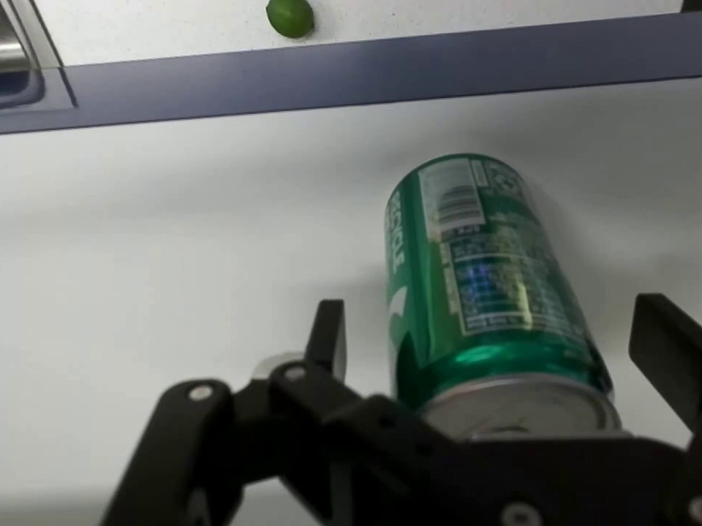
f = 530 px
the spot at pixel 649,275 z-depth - 8.6 inches.
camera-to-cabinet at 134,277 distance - 9.0 inches.
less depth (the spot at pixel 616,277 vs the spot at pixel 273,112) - The spot at pixel 273,112.
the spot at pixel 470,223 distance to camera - 6.0 inches.
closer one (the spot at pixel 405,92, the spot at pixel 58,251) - The spot at pixel 405,92.
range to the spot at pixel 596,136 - 7.2 inches.
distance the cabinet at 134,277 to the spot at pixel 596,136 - 7.4 inches.
